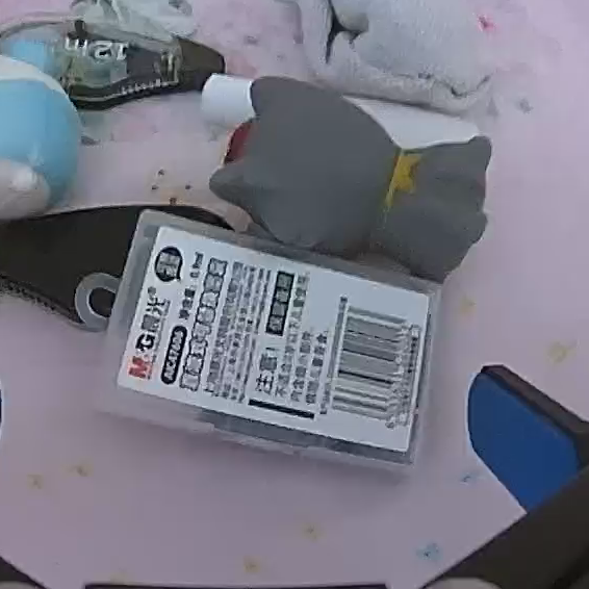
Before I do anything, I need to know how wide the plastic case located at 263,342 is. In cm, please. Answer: 5.3
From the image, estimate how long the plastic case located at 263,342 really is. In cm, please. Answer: 8.5
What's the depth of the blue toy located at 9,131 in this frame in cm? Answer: 20.6
